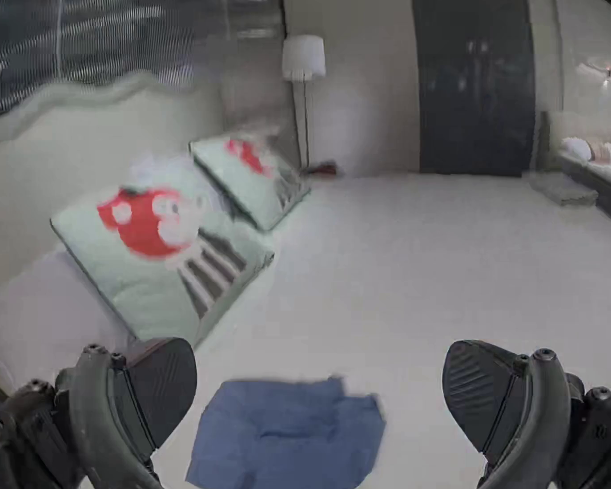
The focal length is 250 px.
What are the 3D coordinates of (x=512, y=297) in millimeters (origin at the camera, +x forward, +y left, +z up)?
(422, -447, -127)

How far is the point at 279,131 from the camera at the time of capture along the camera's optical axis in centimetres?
224.3

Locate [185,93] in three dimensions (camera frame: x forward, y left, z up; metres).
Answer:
(0.971, 0.587, 0.700)

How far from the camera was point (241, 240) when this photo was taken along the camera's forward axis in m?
0.62

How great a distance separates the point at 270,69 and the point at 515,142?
9.031 feet

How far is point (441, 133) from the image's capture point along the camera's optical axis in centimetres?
227.5

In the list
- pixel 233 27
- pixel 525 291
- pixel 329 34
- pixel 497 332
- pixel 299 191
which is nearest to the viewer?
pixel 497 332

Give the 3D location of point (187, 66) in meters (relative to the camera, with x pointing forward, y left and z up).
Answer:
(1.001, 0.632, 0.901)

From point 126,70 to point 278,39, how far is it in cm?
198.8

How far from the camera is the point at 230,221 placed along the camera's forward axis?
0.63 m

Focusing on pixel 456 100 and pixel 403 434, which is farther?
pixel 456 100

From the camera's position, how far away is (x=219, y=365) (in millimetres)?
417

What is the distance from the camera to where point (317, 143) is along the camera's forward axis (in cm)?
270.8

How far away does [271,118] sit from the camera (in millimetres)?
2038

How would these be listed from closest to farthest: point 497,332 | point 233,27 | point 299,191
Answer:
point 497,332 < point 299,191 < point 233,27

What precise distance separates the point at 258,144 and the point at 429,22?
2.43 meters

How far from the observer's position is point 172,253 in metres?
0.48

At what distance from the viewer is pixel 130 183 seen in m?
0.50

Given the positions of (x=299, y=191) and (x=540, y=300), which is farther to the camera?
(x=299, y=191)

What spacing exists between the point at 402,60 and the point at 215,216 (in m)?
2.57

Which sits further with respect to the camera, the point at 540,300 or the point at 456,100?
the point at 456,100

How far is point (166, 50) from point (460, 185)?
155.6cm

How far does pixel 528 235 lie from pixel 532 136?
8.502 ft
